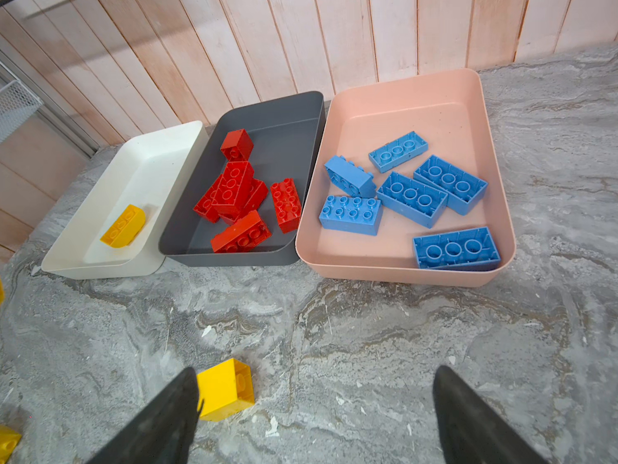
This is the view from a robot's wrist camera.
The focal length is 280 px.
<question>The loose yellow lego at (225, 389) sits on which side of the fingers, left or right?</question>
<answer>left</answer>
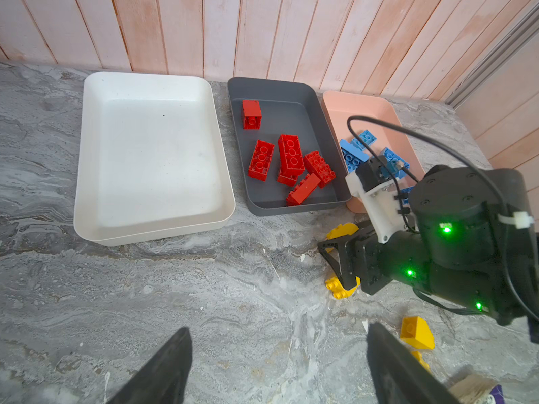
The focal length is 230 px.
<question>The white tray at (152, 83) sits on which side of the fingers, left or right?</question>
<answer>left</answer>
